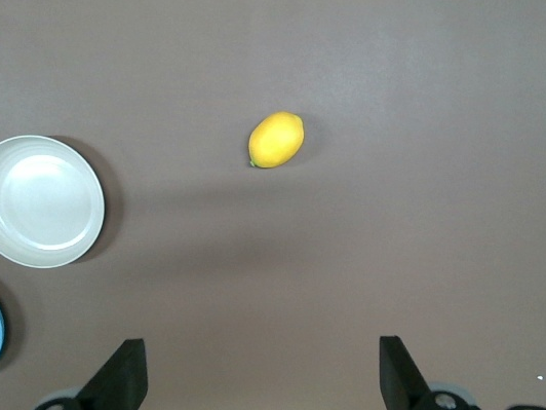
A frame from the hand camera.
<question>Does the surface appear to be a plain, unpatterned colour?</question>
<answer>Yes, it does.</answer>
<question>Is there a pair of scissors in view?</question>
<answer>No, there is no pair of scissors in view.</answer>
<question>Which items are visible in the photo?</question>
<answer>The photo shows a lemon, a white plate, part of a blue object at the left edge, and two black gripper fingers on a greyish-brown surface.</answer>
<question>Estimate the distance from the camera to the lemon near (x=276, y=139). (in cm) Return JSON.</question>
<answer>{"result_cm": 51.9}</answer>
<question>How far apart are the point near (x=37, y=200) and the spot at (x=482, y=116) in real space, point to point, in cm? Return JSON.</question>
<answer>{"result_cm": 67.8}</answer>
